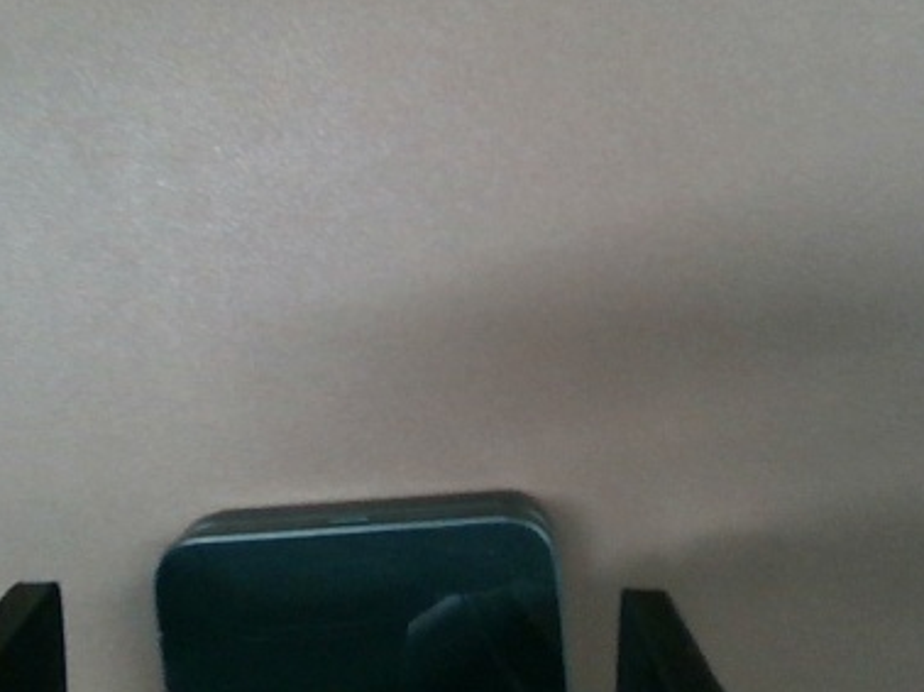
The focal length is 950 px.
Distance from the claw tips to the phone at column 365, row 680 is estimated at 16 mm.
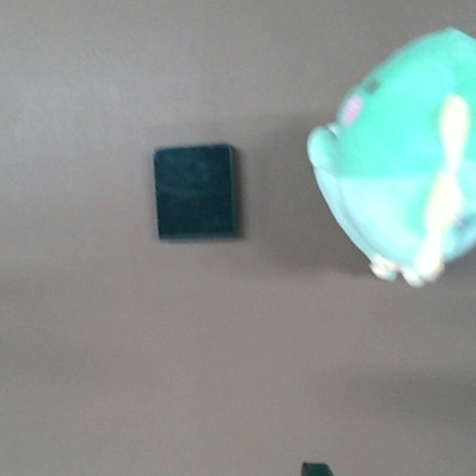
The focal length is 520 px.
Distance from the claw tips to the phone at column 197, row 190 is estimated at 326 mm.
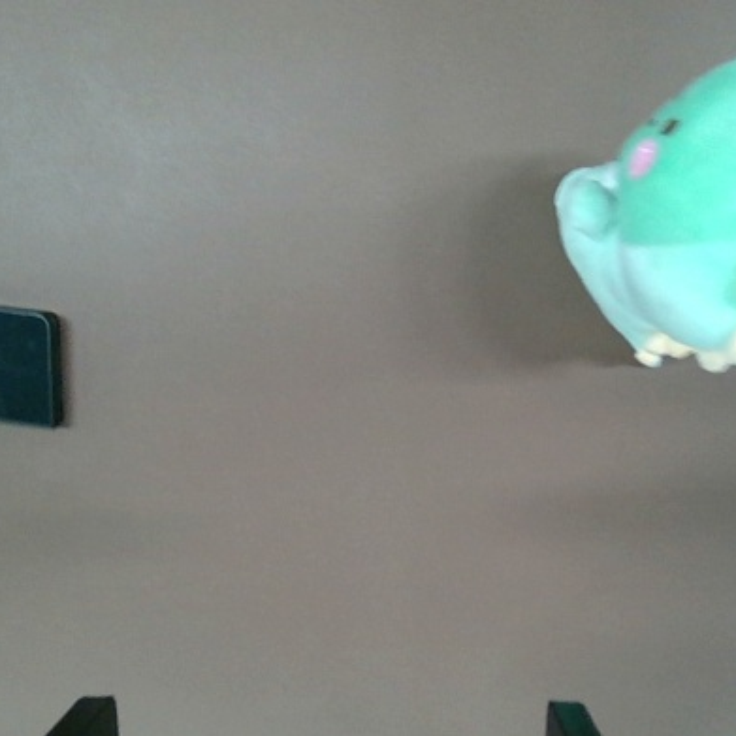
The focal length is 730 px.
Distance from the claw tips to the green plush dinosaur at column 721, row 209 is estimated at 264 mm.
